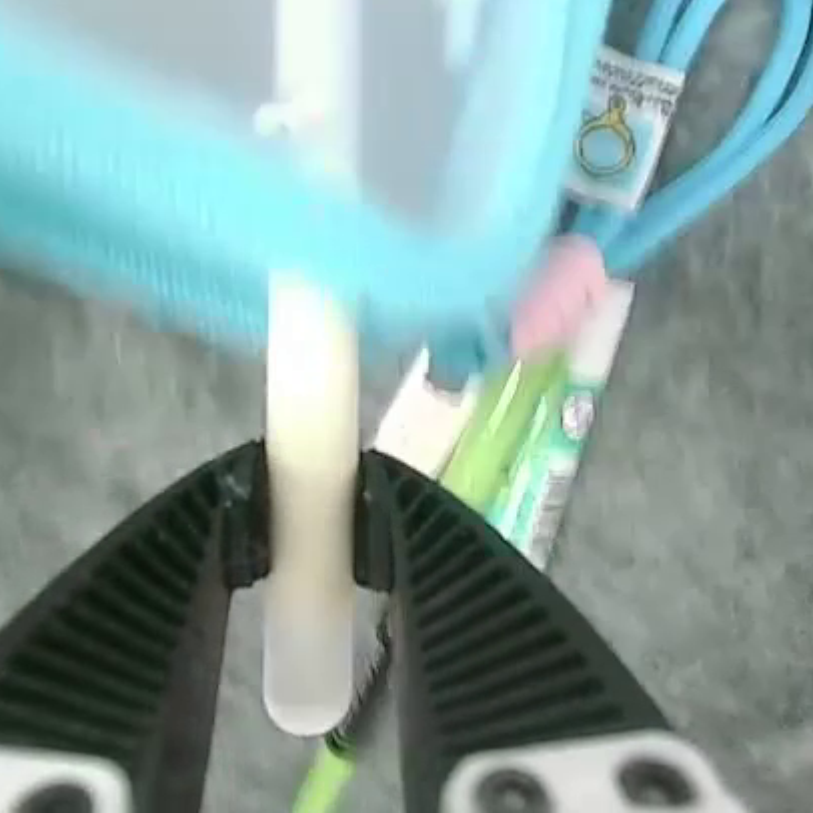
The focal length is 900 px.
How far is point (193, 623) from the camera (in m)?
0.096
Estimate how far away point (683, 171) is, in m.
0.203
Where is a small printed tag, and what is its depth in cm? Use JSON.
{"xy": [633, 93], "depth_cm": 19.8}
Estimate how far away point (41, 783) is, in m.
0.073
